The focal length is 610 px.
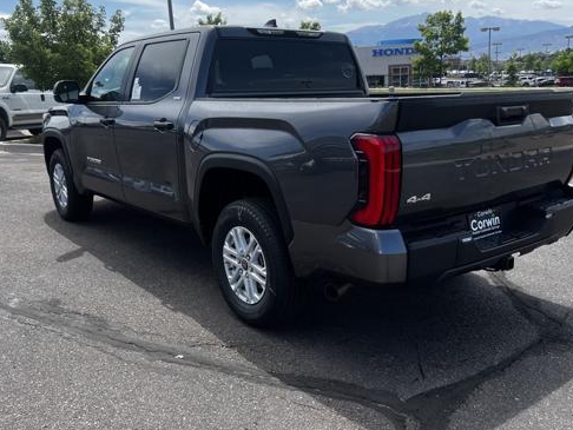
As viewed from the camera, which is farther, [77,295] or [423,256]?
[77,295]

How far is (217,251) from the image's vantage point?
13.5ft

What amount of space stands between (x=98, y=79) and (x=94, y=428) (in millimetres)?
3892

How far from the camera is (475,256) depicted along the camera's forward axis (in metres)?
3.28

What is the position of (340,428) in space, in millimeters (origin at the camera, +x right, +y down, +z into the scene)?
(251, 996, 2844)

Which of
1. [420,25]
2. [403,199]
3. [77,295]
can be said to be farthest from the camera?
[420,25]

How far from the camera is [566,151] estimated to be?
12.7ft

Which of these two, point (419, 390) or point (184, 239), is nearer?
point (419, 390)

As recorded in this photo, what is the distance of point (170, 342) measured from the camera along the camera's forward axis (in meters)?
3.79

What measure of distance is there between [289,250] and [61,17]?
14.1 meters

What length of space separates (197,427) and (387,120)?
5.56 feet

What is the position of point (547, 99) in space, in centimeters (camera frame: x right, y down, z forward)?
(157, -69, 363)

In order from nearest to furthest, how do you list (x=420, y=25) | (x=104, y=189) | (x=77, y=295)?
1. (x=77, y=295)
2. (x=104, y=189)
3. (x=420, y=25)

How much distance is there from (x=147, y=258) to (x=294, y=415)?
291cm

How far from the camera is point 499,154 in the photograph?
3.31 meters

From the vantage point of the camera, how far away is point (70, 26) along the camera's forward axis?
15.3m

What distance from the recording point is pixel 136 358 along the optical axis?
357 centimetres

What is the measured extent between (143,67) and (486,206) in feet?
10.1

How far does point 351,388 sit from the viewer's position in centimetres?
321

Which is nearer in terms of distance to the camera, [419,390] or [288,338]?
[419,390]

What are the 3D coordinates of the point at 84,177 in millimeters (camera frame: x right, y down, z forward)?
(-2021, -378, 6112)

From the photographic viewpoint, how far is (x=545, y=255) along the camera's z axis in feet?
17.8

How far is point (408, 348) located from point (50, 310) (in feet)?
8.19
